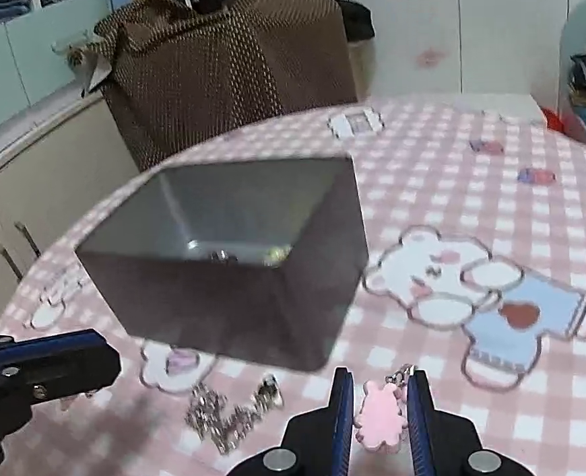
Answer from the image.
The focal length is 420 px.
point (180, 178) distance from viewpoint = 27.9 cm
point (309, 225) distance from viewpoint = 17.3 cm
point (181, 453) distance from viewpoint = 17.3 cm
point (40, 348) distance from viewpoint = 14.0 cm
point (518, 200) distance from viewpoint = 26.4 cm
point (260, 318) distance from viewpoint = 17.8 cm
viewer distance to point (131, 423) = 19.4 cm
